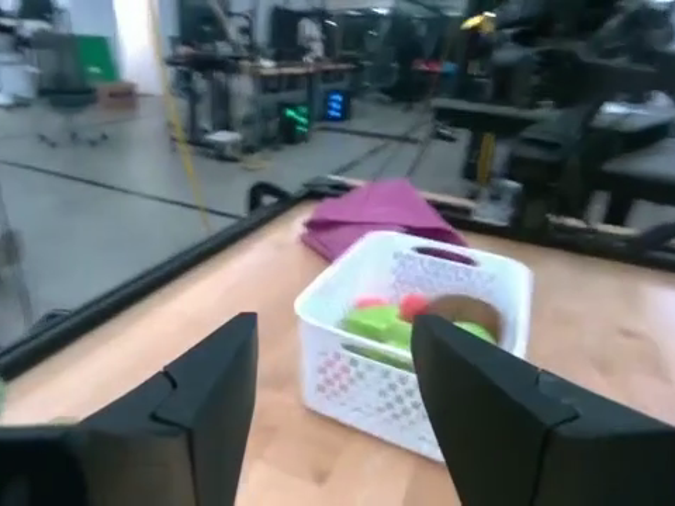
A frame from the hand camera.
how much further is pixel (380, 72) than pixel (650, 354) from the cam Answer: approx. 4391 millimeters
how much further is pixel (439, 177) than pixel (618, 132) from the cam Answer: approx. 2275 millimeters
how much further is pixel (20, 31) than pixel (549, 273) from the cam Answer: approx. 3386 millimeters
distance pixel (439, 177) and pixel (380, 72) Answer: approx. 2143 millimeters
Pixel (549, 273) and pixel (342, 263): distance? Answer: approx. 328 millimeters
What's the depth of pixel (342, 263) in this frame? Answer: approx. 392 millimeters
need distance pixel (20, 31) to pixel (618, 132) Answer: approx. 4987 millimeters
